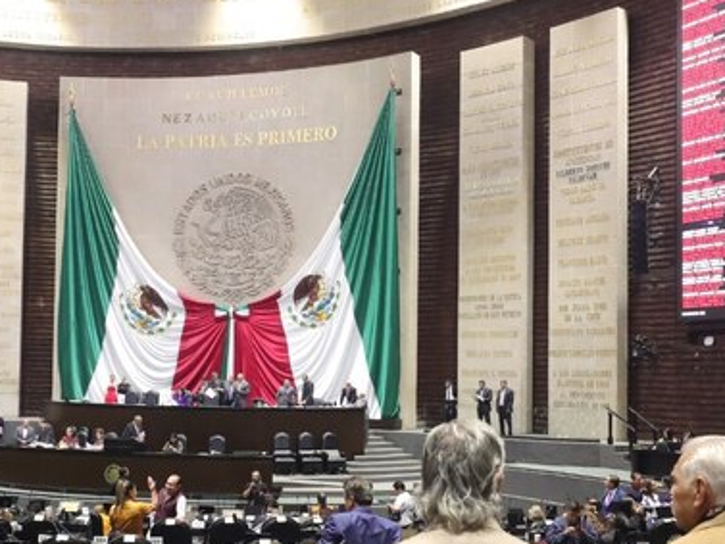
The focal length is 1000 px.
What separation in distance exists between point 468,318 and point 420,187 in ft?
8.94

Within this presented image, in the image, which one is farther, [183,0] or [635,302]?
[183,0]

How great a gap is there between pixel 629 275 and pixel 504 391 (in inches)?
105

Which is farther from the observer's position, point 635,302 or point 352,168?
point 352,168

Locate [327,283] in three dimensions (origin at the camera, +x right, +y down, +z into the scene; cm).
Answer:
(-67, 23, 1905)

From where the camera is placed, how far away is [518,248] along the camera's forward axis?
17260 mm

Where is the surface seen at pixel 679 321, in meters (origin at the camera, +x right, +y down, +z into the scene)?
(4.65, 0.76, 15.23)

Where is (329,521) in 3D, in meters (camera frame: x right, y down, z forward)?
(-0.17, 1.33, 5.24)

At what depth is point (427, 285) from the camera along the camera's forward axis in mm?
18681

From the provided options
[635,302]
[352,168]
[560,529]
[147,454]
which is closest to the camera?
[560,529]

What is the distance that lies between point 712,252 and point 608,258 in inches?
73.6

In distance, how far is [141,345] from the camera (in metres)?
19.4

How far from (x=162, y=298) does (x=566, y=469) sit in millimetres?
8934

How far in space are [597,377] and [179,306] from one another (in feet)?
26.8

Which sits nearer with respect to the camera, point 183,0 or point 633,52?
point 633,52

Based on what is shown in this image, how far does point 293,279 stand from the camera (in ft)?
63.6

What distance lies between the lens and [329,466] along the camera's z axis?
14945 millimetres

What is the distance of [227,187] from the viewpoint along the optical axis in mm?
20117

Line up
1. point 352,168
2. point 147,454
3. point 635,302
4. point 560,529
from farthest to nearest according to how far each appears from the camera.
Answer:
point 352,168 → point 635,302 → point 147,454 → point 560,529

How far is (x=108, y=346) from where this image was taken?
19343 millimetres

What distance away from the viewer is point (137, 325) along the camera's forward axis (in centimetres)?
1953

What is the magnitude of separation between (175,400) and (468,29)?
8.50m

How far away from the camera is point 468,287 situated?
704 inches
